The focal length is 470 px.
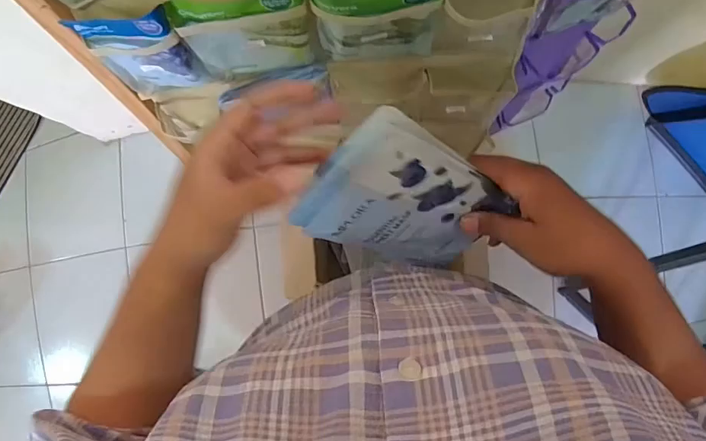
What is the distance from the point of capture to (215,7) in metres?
0.318

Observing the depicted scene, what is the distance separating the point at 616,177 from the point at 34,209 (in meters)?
1.385

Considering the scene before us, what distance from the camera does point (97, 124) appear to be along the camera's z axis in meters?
0.904

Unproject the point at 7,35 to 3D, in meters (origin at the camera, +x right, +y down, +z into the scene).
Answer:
(-0.701, -0.430, 0.727)

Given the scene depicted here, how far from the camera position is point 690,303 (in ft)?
2.854

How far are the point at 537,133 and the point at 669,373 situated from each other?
766mm

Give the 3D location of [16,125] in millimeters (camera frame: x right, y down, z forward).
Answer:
(-878, -299, 995)

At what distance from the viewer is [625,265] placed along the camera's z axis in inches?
11.48

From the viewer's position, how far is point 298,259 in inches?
29.36

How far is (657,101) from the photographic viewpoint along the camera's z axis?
0.859 metres

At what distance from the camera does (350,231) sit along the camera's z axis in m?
0.338

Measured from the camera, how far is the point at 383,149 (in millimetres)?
286

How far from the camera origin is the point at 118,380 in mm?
291

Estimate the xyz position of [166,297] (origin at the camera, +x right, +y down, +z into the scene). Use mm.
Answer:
(-124, 48, 292)
